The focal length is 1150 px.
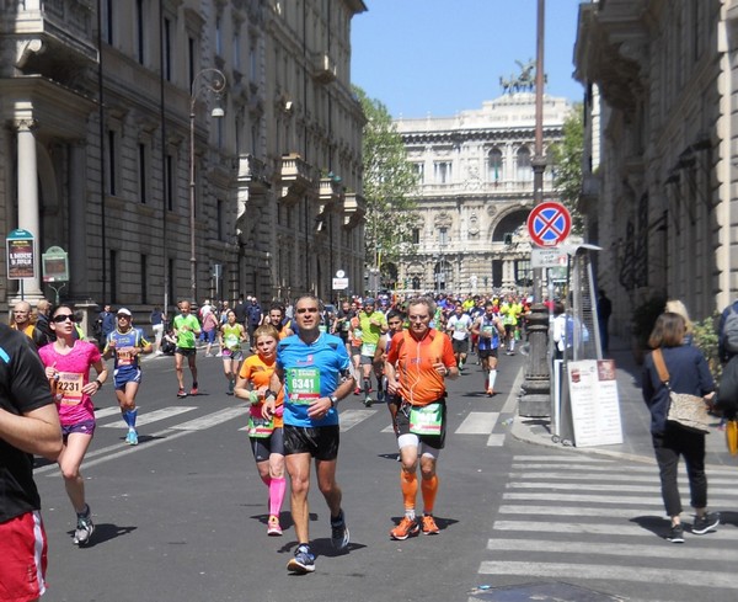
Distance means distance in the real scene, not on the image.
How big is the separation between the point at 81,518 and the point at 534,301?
1152cm

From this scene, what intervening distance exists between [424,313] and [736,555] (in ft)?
9.29

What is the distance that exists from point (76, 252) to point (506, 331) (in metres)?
14.9

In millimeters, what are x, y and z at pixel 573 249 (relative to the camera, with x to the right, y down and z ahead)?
(2494, -629, 14008)

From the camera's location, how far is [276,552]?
26.2 ft

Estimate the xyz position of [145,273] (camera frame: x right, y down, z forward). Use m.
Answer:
(-7.77, -0.94, 40.03)

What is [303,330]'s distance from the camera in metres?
7.87

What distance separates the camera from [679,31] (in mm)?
26234

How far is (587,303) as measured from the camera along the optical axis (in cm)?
1462

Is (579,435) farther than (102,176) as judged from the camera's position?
No

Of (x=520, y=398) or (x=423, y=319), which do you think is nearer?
(x=423, y=319)

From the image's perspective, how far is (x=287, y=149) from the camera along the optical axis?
62.0 m

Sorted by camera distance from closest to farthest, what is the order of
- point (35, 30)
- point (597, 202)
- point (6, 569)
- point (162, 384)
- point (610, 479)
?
point (6, 569) → point (610, 479) → point (162, 384) → point (35, 30) → point (597, 202)

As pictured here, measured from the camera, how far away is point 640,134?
36.8m

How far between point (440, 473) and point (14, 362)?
8.67m

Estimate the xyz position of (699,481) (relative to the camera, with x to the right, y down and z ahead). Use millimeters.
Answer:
(2459, 1346, 8562)

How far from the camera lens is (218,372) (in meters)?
29.5

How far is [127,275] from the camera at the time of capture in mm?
37781

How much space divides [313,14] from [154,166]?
31.2 m

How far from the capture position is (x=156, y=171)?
133 feet

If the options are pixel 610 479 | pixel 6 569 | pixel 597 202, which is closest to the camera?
pixel 6 569

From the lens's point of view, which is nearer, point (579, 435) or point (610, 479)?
point (610, 479)

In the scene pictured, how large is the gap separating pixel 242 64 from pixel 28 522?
50951 mm
